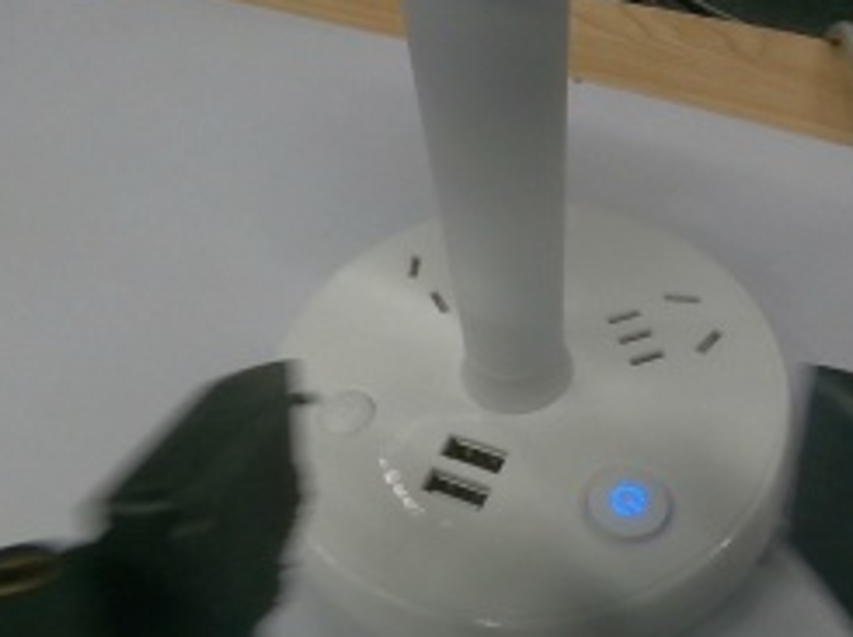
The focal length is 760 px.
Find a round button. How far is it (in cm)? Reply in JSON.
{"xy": [631, 506], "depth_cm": 14.3}
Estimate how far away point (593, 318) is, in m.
0.17
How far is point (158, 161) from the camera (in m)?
0.28
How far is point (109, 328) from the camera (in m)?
0.23
